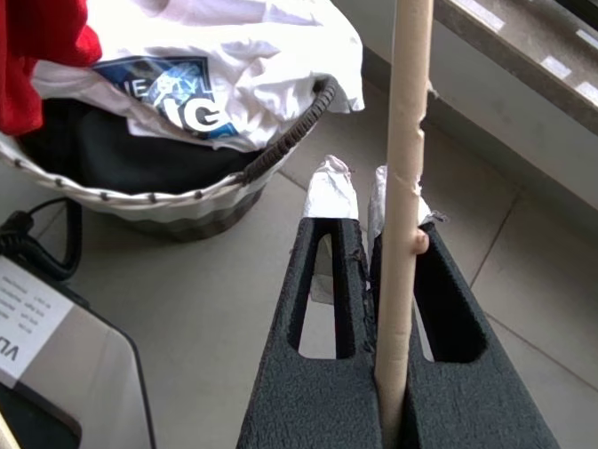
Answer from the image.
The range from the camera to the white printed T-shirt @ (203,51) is fifty-nine centimetres.
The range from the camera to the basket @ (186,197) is fifty-five centimetres.
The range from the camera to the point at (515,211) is one hundred two centimetres.
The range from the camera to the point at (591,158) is eighty-six centimetres.
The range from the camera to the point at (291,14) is sixty-one centimetres.
